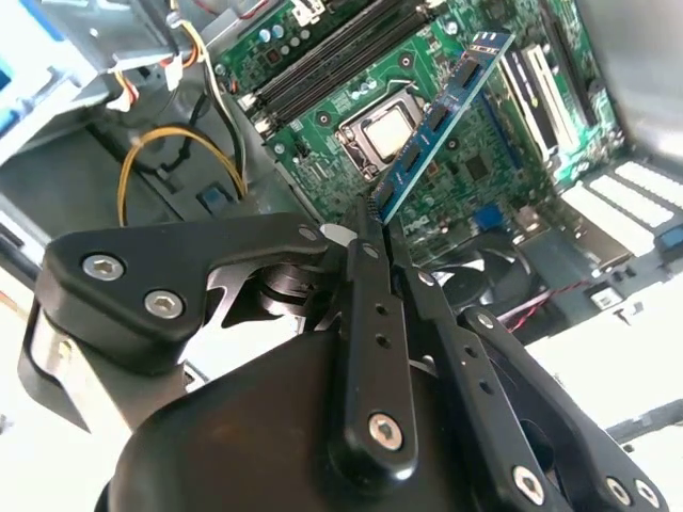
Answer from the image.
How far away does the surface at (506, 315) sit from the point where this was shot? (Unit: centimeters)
about 25.0 centimeters
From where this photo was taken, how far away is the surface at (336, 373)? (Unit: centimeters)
about 7.9 centimeters
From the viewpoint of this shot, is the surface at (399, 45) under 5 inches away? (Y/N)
N
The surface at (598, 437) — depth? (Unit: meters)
about 0.089 meters
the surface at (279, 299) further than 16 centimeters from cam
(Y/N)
N
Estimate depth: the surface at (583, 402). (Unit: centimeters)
about 51.1 centimeters
